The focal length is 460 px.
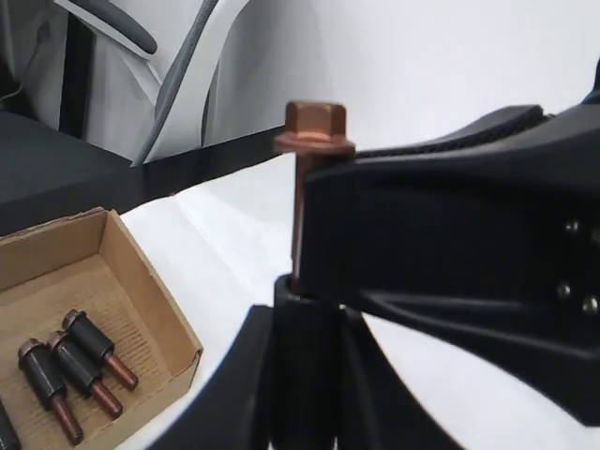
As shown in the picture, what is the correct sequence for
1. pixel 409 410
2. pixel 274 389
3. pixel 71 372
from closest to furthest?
pixel 409 410, pixel 274 389, pixel 71 372

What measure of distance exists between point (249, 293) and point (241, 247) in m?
0.061

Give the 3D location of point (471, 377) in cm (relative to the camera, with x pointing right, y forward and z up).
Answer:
(16.3, 44.7, -16.5)

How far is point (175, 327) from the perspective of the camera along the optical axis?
0.349 m

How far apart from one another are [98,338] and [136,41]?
500 mm

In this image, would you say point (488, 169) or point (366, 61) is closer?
point (488, 169)

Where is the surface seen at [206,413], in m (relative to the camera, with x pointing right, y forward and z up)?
(-0.015, 0.076, -0.034)

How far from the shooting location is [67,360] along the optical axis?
0.323m

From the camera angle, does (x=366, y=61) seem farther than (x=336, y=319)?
Yes

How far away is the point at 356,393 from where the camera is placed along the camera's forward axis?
0.284 ft

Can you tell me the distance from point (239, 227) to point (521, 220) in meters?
0.433

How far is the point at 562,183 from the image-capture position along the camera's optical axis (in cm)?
8.7

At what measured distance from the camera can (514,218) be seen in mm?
93

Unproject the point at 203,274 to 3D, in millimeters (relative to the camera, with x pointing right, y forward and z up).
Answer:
(-93, 445, -66)

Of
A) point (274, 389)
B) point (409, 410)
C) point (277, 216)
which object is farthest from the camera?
point (277, 216)

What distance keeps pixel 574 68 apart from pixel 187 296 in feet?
1.407

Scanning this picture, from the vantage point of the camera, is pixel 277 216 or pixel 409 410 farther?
pixel 277 216

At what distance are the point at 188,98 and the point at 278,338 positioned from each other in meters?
0.488

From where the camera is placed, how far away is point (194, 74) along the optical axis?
21.02 inches

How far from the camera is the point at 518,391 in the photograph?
0.451 metres

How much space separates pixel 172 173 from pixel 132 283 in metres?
0.191

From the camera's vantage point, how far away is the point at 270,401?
0.103m

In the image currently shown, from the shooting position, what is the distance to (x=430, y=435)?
0.241 ft
